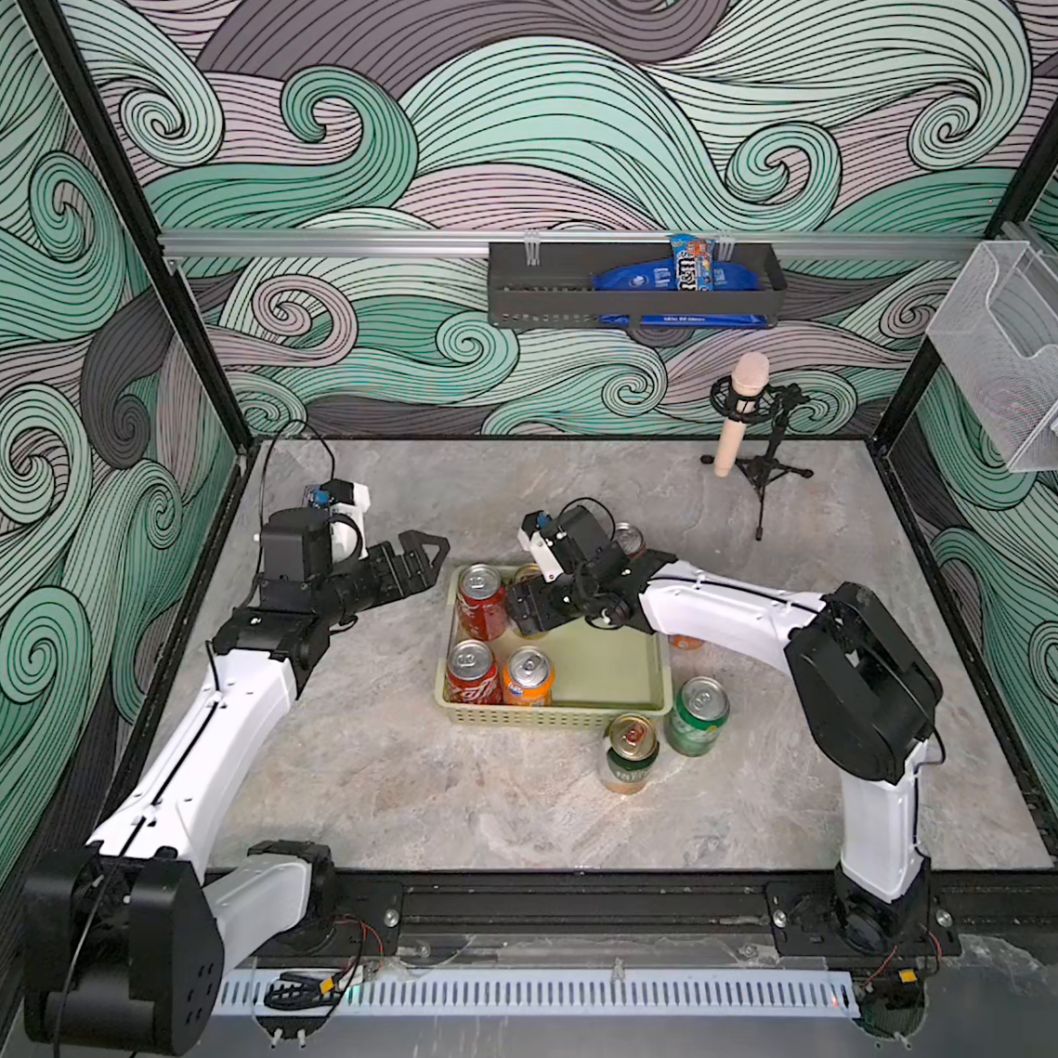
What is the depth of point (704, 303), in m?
0.902
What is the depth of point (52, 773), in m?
0.787
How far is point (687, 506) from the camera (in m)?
1.144
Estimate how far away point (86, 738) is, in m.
0.847
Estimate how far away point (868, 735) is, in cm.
49.5
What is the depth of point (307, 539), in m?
0.629
